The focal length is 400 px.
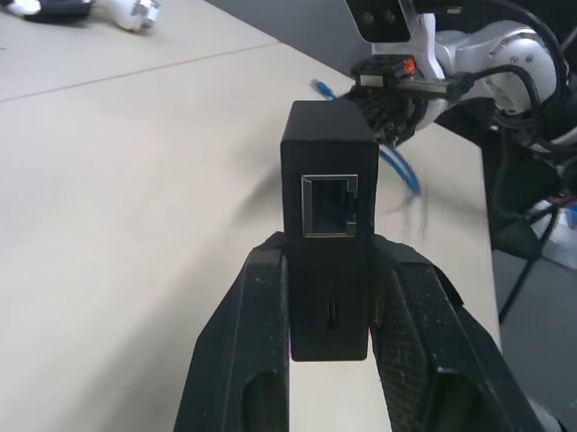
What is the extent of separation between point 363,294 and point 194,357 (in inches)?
1.64

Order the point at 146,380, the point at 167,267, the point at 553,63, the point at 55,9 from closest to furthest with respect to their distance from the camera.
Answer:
the point at 146,380, the point at 167,267, the point at 553,63, the point at 55,9

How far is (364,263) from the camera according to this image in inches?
3.48

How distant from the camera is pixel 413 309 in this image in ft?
0.216

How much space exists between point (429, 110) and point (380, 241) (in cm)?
24.0

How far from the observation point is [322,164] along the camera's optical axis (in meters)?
0.083

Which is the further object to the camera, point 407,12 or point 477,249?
point 477,249

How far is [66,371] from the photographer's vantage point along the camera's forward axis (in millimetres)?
165

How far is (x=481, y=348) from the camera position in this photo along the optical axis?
60 mm

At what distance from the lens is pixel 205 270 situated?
233 mm

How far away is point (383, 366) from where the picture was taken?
7.9cm

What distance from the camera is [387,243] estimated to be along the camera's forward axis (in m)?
0.089

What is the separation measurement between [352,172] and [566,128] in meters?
0.346

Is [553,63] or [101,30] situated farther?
[101,30]

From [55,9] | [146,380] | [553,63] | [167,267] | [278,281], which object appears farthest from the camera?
[55,9]

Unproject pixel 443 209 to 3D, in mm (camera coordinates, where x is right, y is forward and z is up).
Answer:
(167, 424, 7)

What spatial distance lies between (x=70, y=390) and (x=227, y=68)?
412mm

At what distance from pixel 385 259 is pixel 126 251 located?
0.179 metres

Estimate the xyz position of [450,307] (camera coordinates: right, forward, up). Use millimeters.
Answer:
(27, 66, -15)

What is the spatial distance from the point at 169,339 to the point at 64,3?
1.206ft

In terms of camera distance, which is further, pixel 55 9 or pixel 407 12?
pixel 55 9

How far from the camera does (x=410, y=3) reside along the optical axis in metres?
0.256

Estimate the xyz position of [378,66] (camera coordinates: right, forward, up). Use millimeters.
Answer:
(64, 278, 106)
